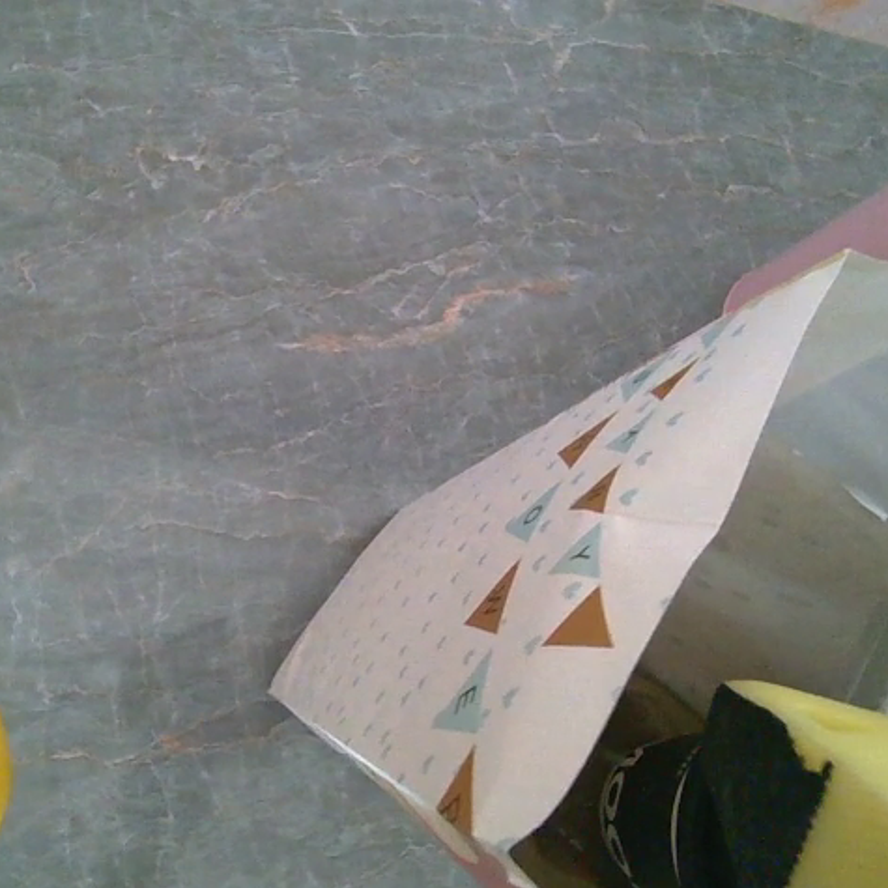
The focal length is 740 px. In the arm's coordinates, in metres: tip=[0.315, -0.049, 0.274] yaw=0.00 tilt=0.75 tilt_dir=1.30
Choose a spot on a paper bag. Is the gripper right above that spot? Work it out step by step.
Paper bag: pixel (730, 473)
Where the gripper would land: (224, 671)
Gap right in the picture: about 0.056 m
Gap up in the picture: about 0.033 m
Picture right, in the arm's axes = (cos(yaw), sin(yaw)) = (cos(0.00), sin(0.00)) = (1.000, 0.000)
Picture up, in the arm's axes = (-sin(yaw), cos(yaw)) = (0.000, 1.000)
Move = gap right * picture right + gap up * picture up = 0.056 * (1.000, 0.000) + 0.033 * (0.000, 1.000) = (0.056, 0.033) m
Target = tip + move = (0.315, -0.049) + (0.056, 0.033) = (0.371, -0.016) m
Distance to move = sqrt(0.056^2 + 0.033^2) = 0.065 m
Lined up (within 0.02 m)? 0.065 >= 0.02, so no
